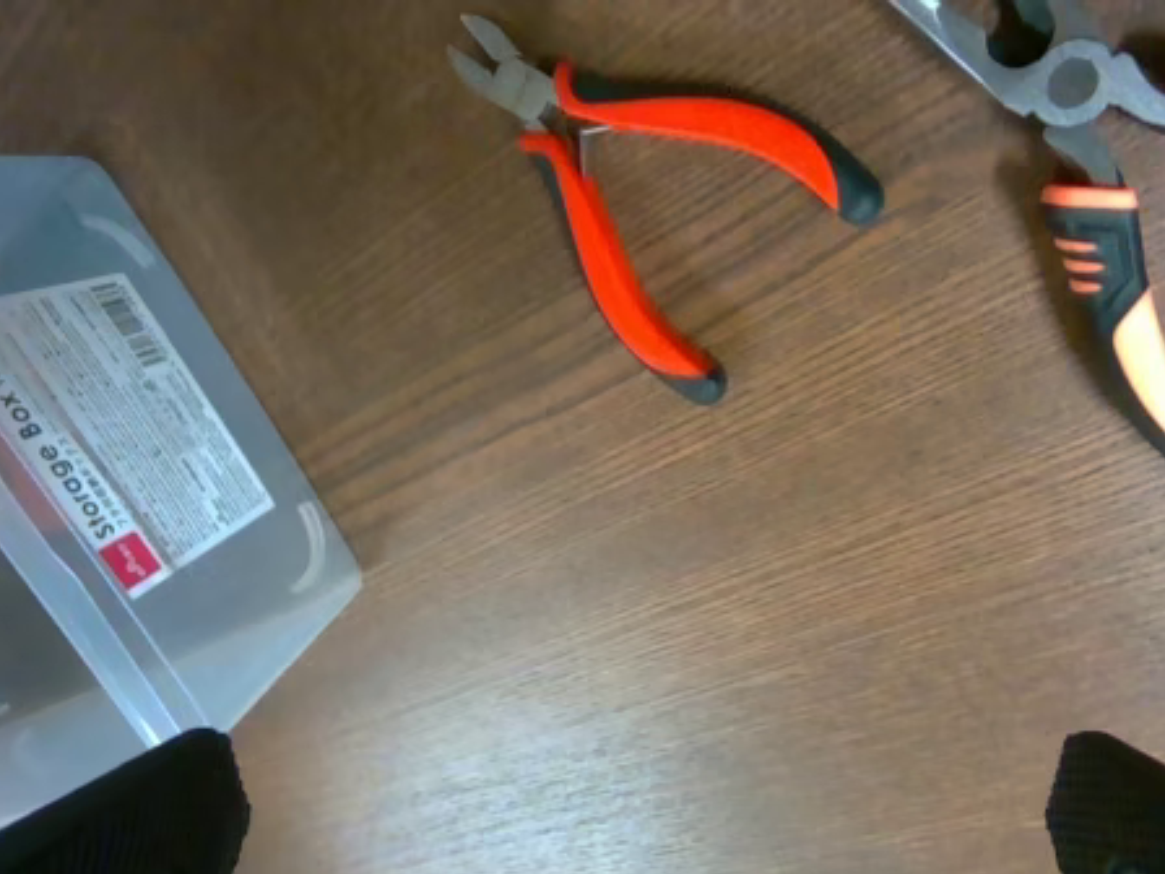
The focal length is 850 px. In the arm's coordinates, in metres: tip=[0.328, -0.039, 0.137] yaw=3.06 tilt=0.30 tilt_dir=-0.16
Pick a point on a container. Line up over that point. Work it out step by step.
Container: at (105, 620)
Where the gripper would land: (810, 387)
Offset right in the picture ≈ -0.150 m
Offset up in the picture ≈ -0.043 m
Picture right, in the arm's axes = (cos(yaw), sin(yaw)) = (cos(3.06), sin(3.06)) = (-0.997, 0.082)
Picture up, in the arm's axes = (-sin(yaw), cos(yaw)) = (-0.082, -0.997)
Move = offset right × picture right + offset up × picture up = -0.150 × (-0.997, 0.082) + (-0.043) × (-0.082, -0.997) = (0.153, 0.031) m
Target = tip + move = (0.328, -0.039) + (0.153, 0.031) = (0.481, -0.008) m
Length of the move = √(0.153² + 0.031²) = 0.156 m
Lined up before moving (within 0.02 m)? 0.156 ≥ 0.02, so no
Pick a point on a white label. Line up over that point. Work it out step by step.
White label: at (68, 365)
Where the gripper would land: (810, 387)
Offset right in the picture ≈ -0.185 m
Offset up in the picture ≈ 0.006 m
Picture right, in the arm's axes = (cos(yaw), sin(yaw)) = (cos(3.06), sin(3.06)) = (-0.997, 0.082)
Picture up, in the arm's axes = (-sin(yaw), cos(yaw)) = (-0.082, -0.997)
Move = offset right × picture right + offset up × picture up = -0.185 × (-0.997, 0.082) + 0.006 × (-0.082, -0.997) = (0.184, -0.021) m
Target = tip + move = (0.328, -0.039) + (0.184, -0.021) = (0.512, -0.060) m
Length of the move = √(0.184² + (-0.021)²) = 0.185 m
Lined up before moving (within 0.02 m)? 0.185 ≥ 0.02, so no
